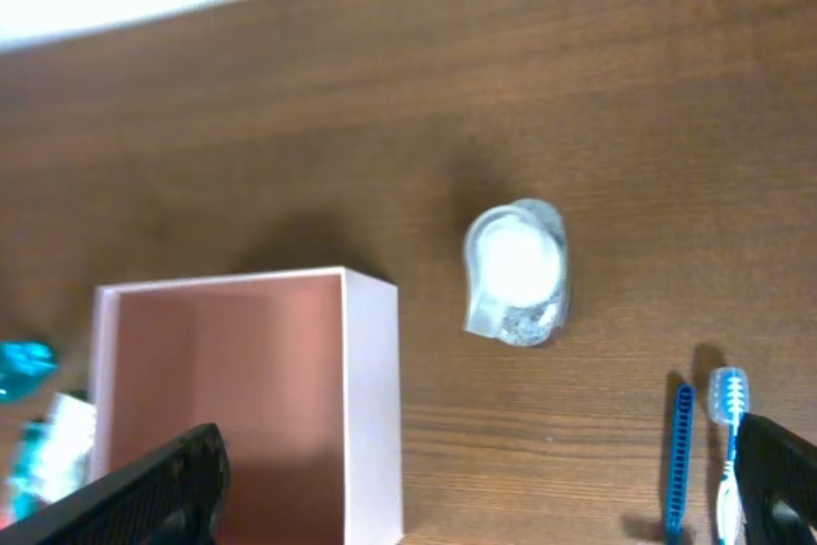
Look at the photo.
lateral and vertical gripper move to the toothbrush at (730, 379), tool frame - 16.9cm to the right and 11.9cm down
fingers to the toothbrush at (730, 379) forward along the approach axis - 18.2cm
